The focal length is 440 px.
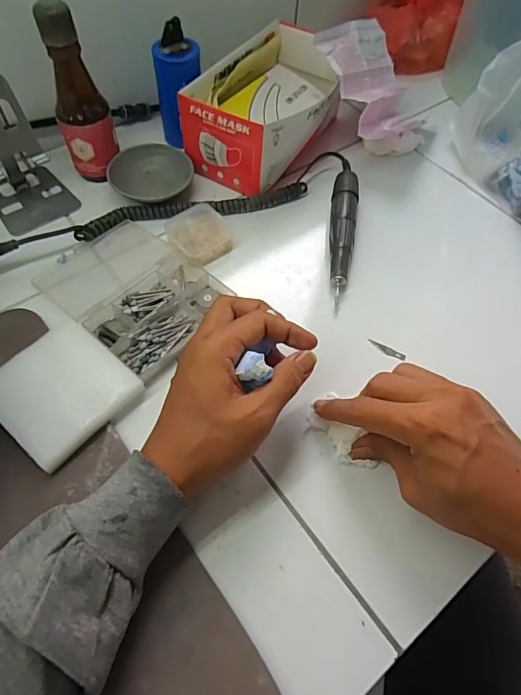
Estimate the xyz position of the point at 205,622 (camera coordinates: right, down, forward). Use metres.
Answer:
(-0.035, 0.178, 0.282)

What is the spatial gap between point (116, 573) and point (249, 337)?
6.51 inches

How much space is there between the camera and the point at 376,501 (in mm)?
330

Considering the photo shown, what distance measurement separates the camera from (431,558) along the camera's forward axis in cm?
31.0

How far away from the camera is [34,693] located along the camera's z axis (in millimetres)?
214

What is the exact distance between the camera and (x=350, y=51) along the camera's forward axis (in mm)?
496

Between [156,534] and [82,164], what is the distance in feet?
1.29

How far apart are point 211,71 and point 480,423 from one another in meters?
0.44

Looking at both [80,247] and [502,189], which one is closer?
[80,247]

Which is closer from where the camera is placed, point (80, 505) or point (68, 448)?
point (80, 505)

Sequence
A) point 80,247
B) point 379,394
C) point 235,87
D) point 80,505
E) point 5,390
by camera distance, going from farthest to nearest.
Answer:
point 235,87
point 80,247
point 5,390
point 379,394
point 80,505

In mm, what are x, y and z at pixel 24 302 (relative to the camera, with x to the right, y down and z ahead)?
(-217, -42, 400)

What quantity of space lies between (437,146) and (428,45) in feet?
0.58

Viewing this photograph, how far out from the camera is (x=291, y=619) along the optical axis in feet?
0.94

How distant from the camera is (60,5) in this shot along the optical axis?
0.36m

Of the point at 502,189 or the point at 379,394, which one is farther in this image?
the point at 502,189

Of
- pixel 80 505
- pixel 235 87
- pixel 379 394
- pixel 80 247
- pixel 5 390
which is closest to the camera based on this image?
pixel 80 505

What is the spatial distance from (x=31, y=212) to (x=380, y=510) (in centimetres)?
44.2

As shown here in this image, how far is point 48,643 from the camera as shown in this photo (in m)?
0.22

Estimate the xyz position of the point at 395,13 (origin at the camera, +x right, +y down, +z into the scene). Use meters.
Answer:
(0.192, -0.474, 0.619)

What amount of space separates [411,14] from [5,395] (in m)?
0.70

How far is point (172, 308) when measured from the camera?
39.8 centimetres

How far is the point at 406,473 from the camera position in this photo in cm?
29.1
